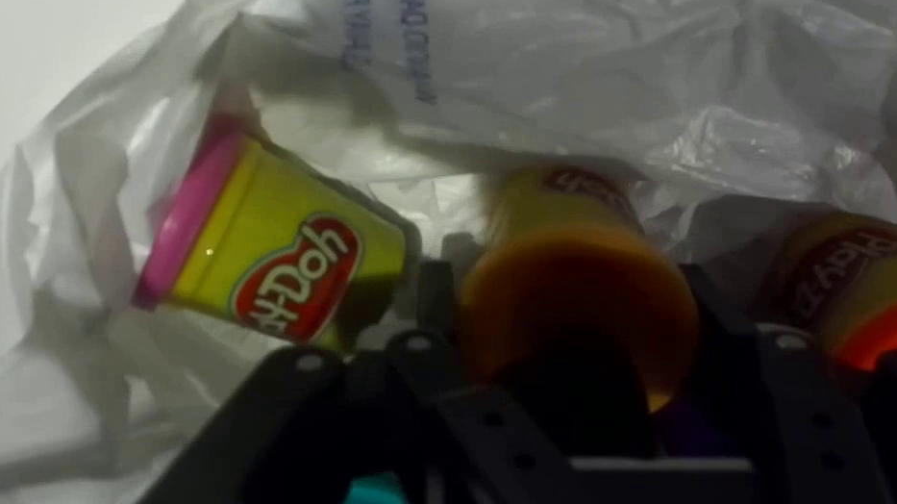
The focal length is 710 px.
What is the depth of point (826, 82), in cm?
15.7
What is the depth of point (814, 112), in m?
0.162
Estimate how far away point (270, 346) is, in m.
0.199
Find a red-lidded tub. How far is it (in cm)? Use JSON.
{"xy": [891, 294], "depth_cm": 15.4}
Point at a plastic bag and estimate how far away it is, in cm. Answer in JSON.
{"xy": [555, 21], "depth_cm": 14.7}
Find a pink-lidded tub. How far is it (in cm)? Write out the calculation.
Position in the image: (271, 247)
Edge pixels: (170, 202), (372, 320)
Size in the image = √((372 - 170)² + (320 - 202)²) = 234 px
Physical size ≈ 5.5 cm
Distance = focal length · physical size / size in the image = 710 · 5.5 / 234 = 16.7 cm
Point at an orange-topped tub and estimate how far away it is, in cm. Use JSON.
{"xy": [564, 247], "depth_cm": 13.9}
